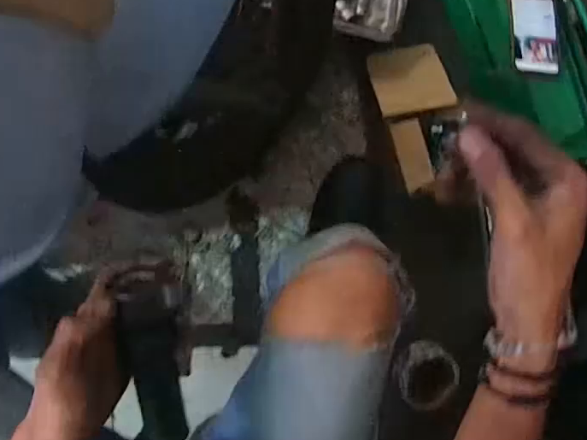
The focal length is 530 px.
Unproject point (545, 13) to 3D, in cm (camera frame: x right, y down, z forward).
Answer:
(39.9, -28.5, 68.4)

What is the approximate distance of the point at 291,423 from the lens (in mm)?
411

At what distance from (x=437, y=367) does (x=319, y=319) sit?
1.835 ft

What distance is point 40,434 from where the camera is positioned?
1.027 feet

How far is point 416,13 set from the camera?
37.05 inches

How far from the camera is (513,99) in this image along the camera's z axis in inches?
29.63

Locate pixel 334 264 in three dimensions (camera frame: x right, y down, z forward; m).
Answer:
(0.032, 0.034, 0.400)

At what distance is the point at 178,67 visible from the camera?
1.431ft

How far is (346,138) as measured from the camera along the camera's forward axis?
3.028 feet

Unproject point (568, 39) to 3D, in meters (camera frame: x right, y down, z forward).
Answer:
(0.441, -0.251, 0.695)

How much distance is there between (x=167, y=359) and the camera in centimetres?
35.4

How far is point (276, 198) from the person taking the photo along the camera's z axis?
0.916m

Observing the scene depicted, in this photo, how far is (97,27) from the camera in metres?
0.297
